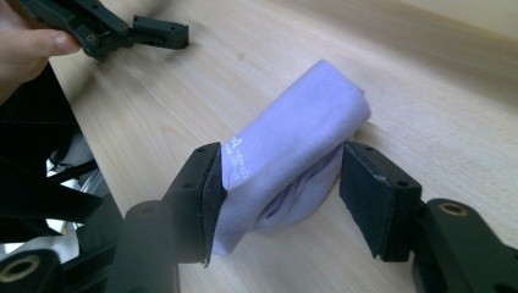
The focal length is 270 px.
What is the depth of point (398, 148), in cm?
12.2
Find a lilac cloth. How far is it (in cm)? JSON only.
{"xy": [281, 158], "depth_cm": 11.7}
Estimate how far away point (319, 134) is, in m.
0.11
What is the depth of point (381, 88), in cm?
13.3
